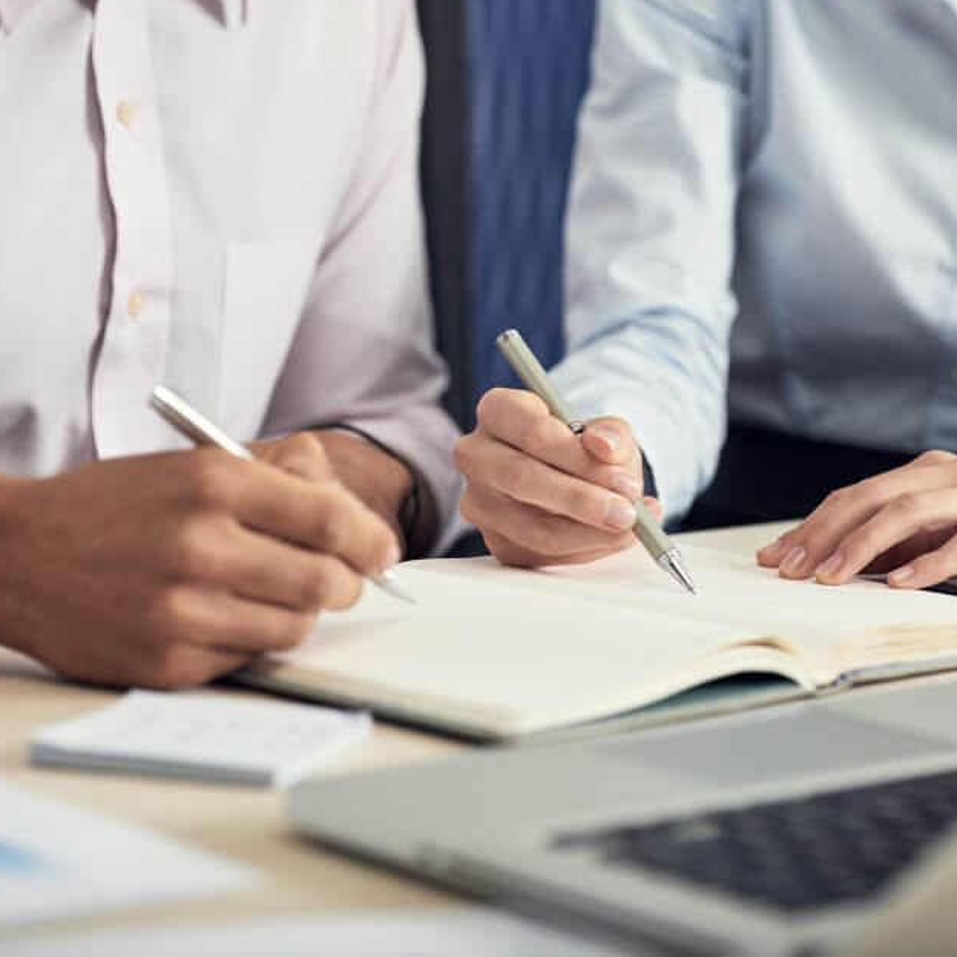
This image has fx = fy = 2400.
Prompt: what depth is the ballpoint pen at pixel (238,450) at
Report lengths in metres.
Response: 0.89m

Prompt: Length of the small notepad at pixel (201,736) (longest side)? Report lengths in metres.
Response: 0.11m

Prompt: Can you tell me which is farther away, the open notebook at pixel (631,638) or the laptop keyboard at pixel (801,839)?
Response: the open notebook

